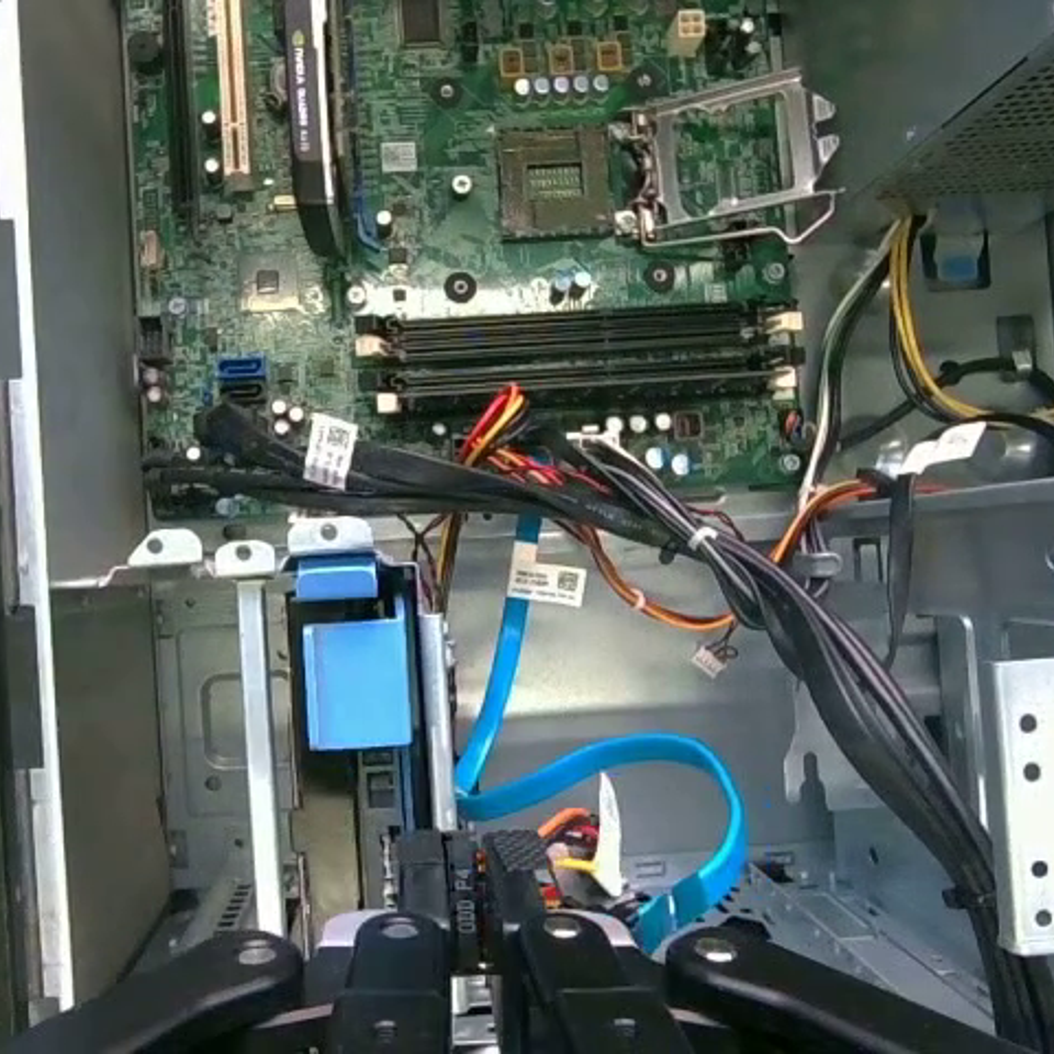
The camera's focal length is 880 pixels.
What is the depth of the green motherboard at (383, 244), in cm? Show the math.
Physical size: about 24.0 cm
Edge pixels: (137, 244), (782, 244)
Size in pixels = 782 - 137 = 645 px
Distance = focal length * physical size / size in pixels = 880 * 24.0 / 645 = 32.7 cm
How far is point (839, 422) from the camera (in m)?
0.323
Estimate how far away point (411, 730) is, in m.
0.183
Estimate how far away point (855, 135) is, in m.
0.289
